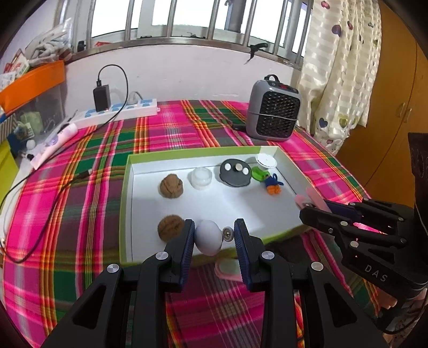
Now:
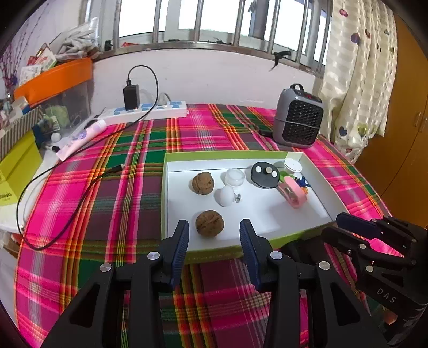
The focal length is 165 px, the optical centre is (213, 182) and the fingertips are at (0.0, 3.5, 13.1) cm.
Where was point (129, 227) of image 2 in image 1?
[96, 236]
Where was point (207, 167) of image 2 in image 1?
[174, 167]
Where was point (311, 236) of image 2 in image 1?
[287, 237]
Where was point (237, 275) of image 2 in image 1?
[206, 284]
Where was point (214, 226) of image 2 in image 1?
[176, 232]
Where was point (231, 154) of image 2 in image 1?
[199, 151]
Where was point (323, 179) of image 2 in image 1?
[300, 173]
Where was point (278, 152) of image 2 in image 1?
[250, 147]
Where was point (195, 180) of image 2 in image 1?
[164, 183]
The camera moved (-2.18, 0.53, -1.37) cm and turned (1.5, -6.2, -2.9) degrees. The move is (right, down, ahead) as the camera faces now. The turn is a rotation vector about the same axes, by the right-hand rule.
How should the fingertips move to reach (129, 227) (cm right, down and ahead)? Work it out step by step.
Same point in image 1: (96, 236)
Lens distortion: too large to triangulate
Depth by eye ≈ 17.1 cm
Right of the camera ≈ -9.9 cm
Down from the camera ≈ 5.4 cm
From the fingertips = (right, down, depth) - fingertips = (-9.9, 5.4, 17.1) - (0.0, 3.5, 13.1) = (-9.9, 1.9, 4.0) cm
Is that point where the fingertips would close? no
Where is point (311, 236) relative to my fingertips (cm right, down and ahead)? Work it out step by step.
Same point in image 1: (287, 237)
Lens distortion: too large to triangulate
Depth by eye ≈ 17.1 cm
Right of the camera ≈ 12.1 cm
Down from the camera ≈ 6.7 cm
From the fingertips = (right, down, depth) - fingertips = (12.1, 6.7, 17.1) - (0.0, 3.5, 13.1) = (12.1, 3.2, 4.0) cm
Is that point where the fingertips would close? no
